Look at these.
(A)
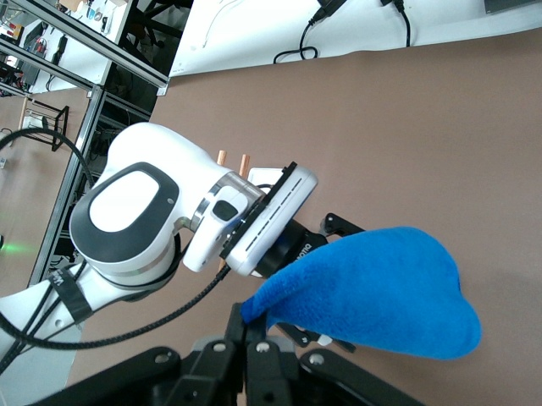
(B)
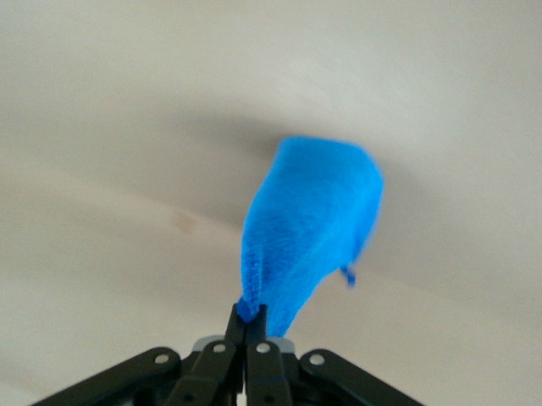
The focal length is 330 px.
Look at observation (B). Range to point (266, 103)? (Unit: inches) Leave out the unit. 14.9
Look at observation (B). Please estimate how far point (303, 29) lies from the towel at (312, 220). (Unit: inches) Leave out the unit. 9.8
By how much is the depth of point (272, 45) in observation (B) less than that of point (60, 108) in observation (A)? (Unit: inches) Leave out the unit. 61.8
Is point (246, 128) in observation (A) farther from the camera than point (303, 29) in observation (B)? yes
